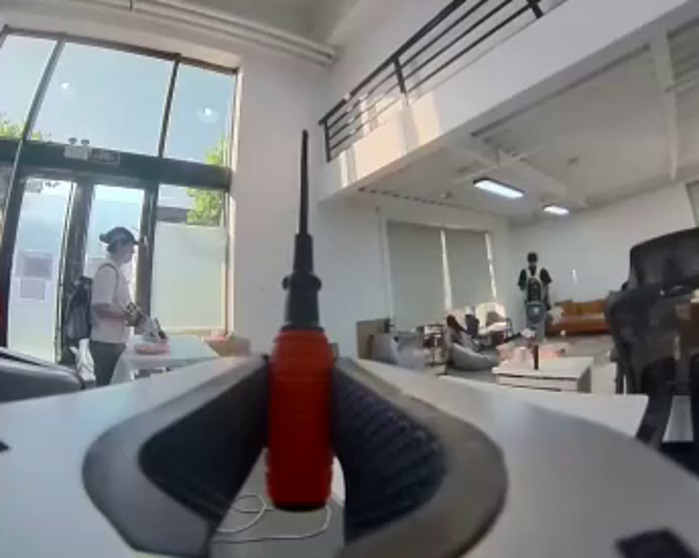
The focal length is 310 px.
Given the spot at [218, 159] and the spot at [344, 218], the farther one from the lens is the spot at [344, 218].
Looking at the spot at [59, 155] and the spot at [291, 155], the camera sits closer to the spot at [59, 155].
The camera is separated from the spot at [415, 171] by 3.87 meters.
In this image, the spot at [338, 27] is behind the spot at [78, 295] by roughly 1.61 meters.
The Euclidean distance from the spot at [78, 295] to the spot at [338, 27] measures 4.67 meters.
The spot at [415, 171] lies at a distance from the spot at [218, 159] of about 2.65 meters.
